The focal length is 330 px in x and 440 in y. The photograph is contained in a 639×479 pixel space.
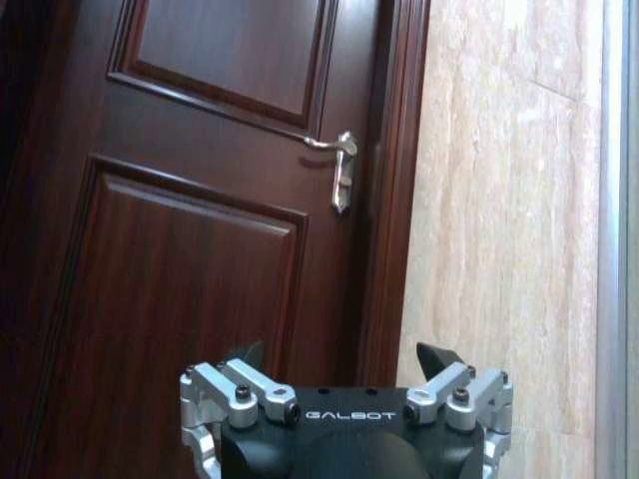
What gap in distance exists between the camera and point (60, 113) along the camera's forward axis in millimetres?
617

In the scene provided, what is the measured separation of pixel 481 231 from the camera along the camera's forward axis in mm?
684

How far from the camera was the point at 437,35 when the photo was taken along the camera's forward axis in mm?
716

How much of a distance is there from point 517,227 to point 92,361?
34.67 inches

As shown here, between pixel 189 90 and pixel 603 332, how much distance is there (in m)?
0.991

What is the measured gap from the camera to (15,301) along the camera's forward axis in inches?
22.52

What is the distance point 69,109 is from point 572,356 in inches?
43.51

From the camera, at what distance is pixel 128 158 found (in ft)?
2.092

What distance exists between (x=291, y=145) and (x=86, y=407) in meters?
0.546

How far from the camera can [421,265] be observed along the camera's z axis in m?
0.646

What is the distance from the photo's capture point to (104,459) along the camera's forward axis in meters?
0.586

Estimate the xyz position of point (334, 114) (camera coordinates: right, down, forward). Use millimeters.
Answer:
(24, -223, 745)

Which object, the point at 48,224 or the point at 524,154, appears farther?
the point at 524,154

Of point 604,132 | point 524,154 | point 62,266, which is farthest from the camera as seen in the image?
point 604,132

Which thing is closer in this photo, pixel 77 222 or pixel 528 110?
pixel 77 222

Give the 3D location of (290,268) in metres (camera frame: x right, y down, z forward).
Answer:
(-0.074, 0.041, 0.689)

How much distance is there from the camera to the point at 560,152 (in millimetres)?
750

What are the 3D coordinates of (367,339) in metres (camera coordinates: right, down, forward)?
(0.080, 0.135, 0.601)

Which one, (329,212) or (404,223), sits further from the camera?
(329,212)

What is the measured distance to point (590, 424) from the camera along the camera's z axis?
68.8cm

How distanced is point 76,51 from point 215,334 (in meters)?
0.503

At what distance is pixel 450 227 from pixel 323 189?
276mm

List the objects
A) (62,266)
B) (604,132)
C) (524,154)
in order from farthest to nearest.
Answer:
(604,132) → (524,154) → (62,266)
